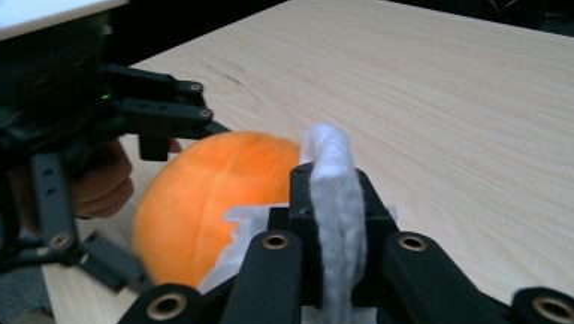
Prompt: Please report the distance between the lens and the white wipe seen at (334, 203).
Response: about 7.7 centimetres

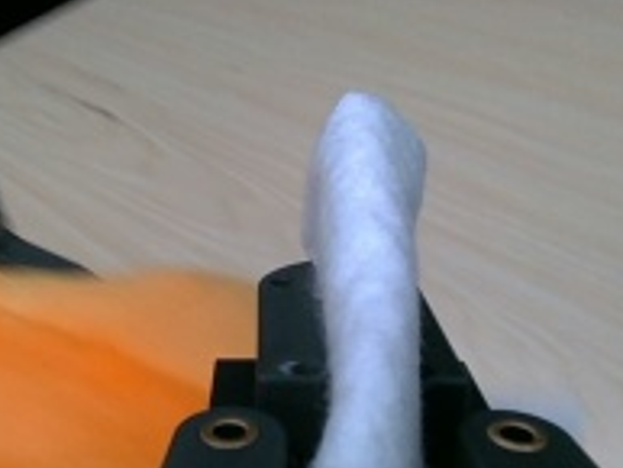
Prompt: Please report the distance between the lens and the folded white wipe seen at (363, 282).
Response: about 8.6 centimetres

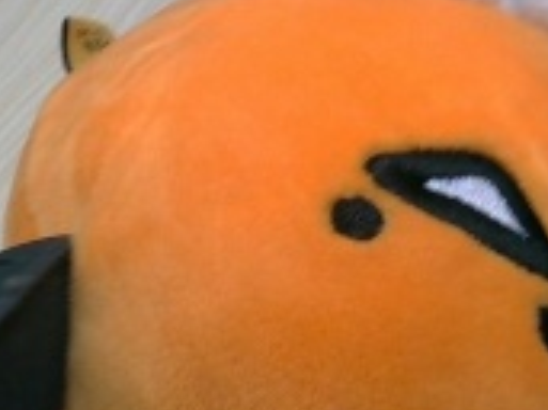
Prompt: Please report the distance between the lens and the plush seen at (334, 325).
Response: about 7.3 centimetres

